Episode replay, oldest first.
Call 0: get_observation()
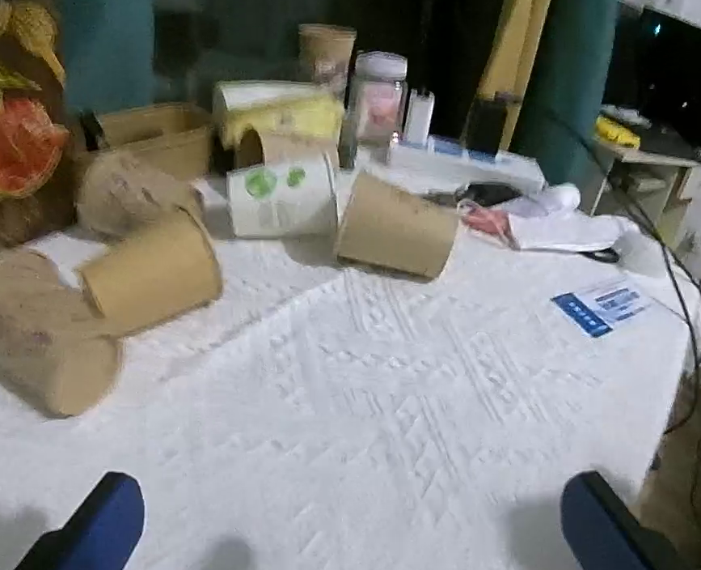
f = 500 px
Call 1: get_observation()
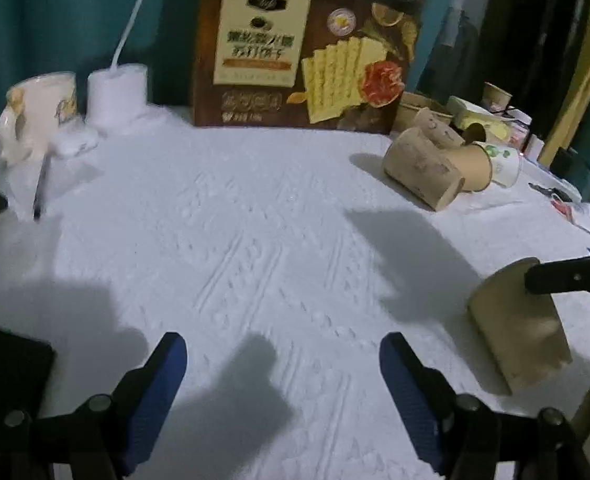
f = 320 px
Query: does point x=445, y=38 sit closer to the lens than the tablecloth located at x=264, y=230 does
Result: no
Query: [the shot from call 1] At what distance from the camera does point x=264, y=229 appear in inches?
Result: 10.5
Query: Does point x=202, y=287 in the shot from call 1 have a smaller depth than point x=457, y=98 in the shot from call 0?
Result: yes
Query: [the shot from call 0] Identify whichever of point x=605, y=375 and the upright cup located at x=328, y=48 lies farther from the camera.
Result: upright cup located at x=328, y=48
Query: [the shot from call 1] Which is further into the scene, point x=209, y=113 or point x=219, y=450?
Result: point x=209, y=113
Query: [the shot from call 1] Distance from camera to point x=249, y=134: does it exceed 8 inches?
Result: yes
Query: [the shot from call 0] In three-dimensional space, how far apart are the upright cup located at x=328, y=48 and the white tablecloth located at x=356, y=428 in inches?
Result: 19.1
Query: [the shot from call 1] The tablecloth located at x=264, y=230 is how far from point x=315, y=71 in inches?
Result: 10.7
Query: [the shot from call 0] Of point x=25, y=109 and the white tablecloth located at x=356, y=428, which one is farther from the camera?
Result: point x=25, y=109
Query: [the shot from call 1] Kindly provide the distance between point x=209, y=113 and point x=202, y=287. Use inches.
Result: 11.1
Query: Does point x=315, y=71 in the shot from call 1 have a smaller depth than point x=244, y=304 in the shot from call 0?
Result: no
